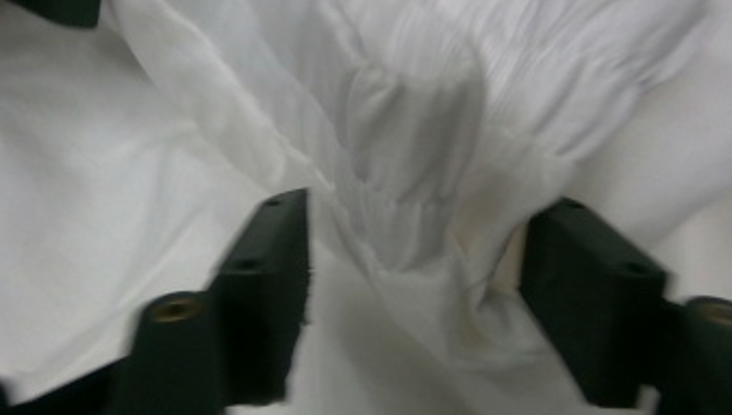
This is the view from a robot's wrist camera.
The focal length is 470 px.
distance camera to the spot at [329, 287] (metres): 0.138
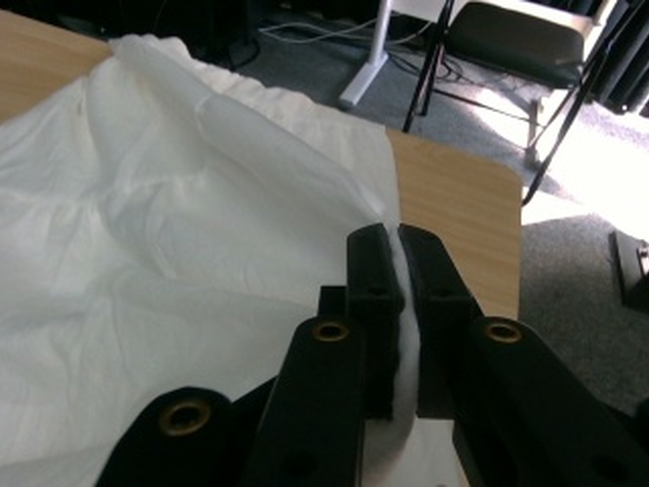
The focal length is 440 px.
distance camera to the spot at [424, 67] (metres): 1.279
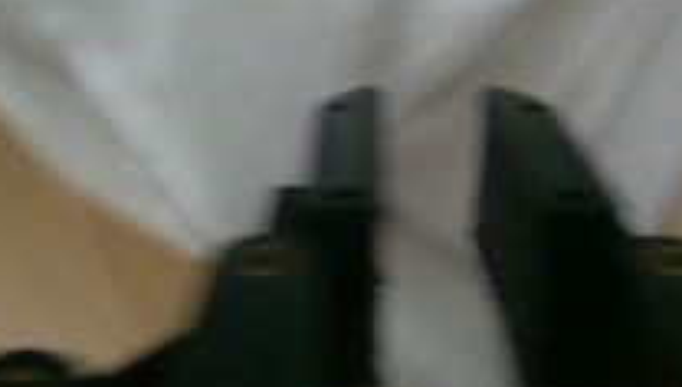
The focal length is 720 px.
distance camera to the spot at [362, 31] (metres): 0.166
